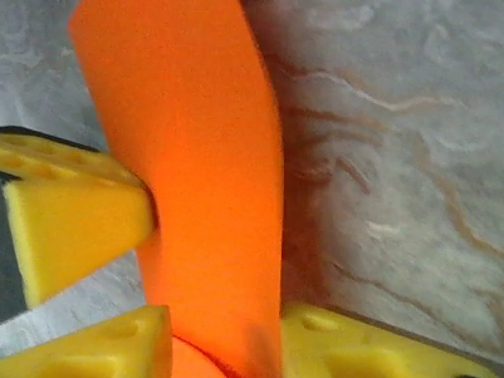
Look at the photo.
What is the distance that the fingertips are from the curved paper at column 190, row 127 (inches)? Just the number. 1.7
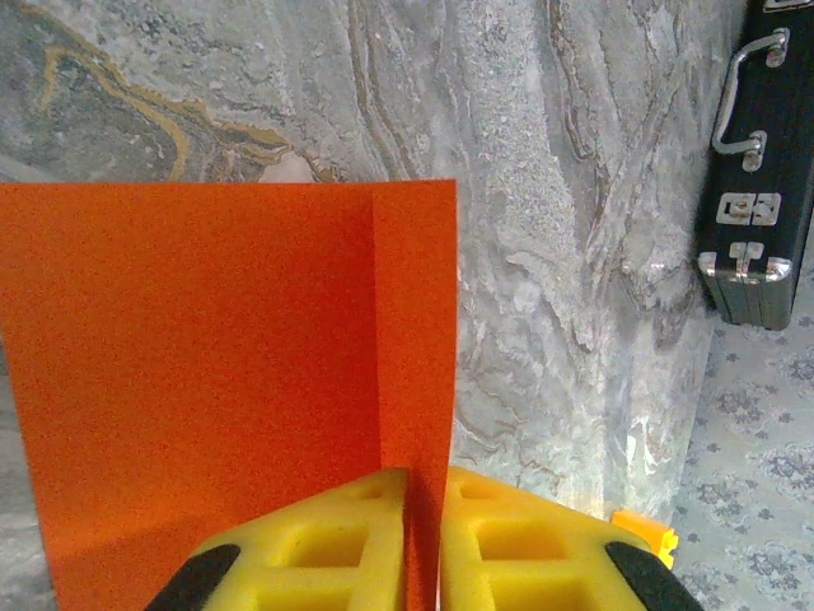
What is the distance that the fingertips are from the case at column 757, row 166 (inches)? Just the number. 17.4
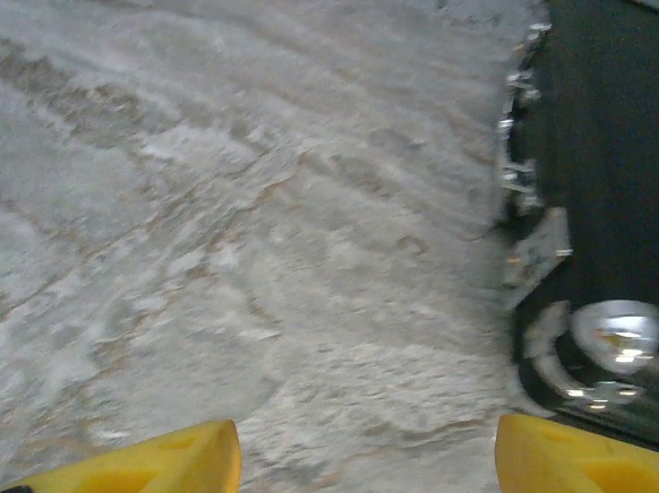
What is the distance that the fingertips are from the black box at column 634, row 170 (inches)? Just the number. 5.7
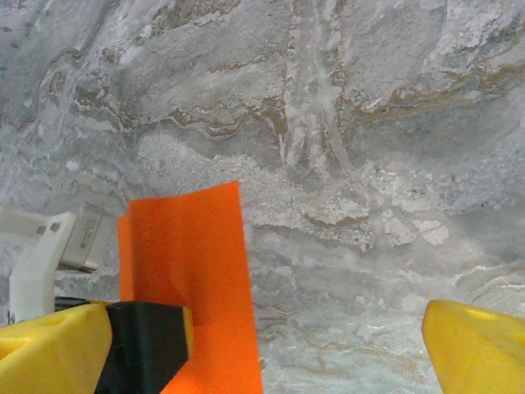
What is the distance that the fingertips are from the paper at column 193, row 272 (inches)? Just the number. 7.0
